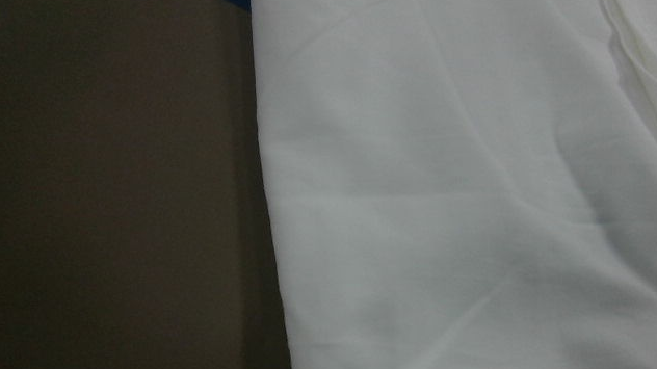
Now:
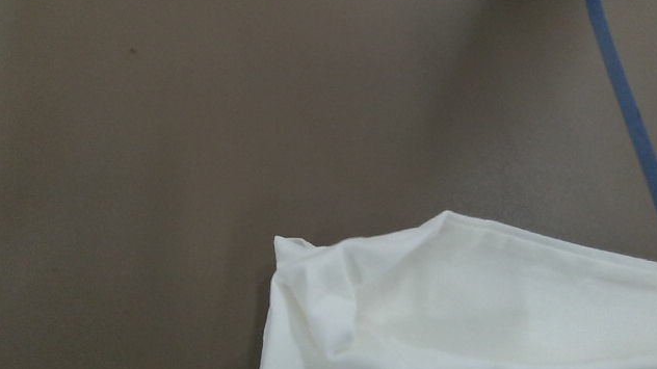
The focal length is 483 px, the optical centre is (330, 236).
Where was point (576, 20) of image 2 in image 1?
out of view
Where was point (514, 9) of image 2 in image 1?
out of view
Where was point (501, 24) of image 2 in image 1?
out of view
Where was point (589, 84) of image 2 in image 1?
out of view
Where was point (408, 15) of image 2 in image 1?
out of view
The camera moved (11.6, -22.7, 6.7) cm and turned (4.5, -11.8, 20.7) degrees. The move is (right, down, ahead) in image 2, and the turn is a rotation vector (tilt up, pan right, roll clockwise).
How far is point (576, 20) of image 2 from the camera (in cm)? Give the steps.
Same point in image 1: out of view, so can't triangulate
Depth ≈ 29.4 cm
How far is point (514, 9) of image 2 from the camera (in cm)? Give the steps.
Same point in image 1: out of view, so can't triangulate
Depth ≈ 29.7 cm
